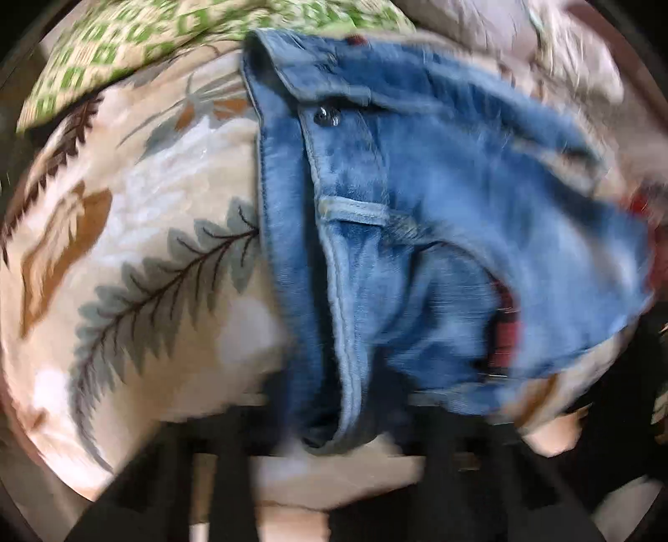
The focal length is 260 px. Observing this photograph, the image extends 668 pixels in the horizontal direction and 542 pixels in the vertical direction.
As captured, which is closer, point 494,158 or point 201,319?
point 201,319

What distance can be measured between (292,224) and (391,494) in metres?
0.166

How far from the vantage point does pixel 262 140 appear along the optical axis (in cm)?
15.2

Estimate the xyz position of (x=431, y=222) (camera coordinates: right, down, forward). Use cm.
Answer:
(5.2, -3.4, 12.5)

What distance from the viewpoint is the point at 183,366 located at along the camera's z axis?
0.121 m

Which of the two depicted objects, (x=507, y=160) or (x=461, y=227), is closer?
(x=461, y=227)

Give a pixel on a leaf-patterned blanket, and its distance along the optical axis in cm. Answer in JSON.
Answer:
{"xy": [138, 234], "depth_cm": 13.6}

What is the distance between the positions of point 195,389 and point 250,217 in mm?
106

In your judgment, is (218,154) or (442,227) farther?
(218,154)

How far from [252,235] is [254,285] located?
30mm

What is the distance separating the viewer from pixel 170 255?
5.30 inches

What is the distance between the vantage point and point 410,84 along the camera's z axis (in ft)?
0.544

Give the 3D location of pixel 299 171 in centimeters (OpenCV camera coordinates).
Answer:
(-2.0, -6.9, 14.2)

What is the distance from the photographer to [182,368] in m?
0.121

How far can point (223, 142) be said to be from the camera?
16.2 centimetres

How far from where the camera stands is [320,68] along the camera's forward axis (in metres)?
0.160

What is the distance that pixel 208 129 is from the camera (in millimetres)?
167

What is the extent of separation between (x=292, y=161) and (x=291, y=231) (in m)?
0.050
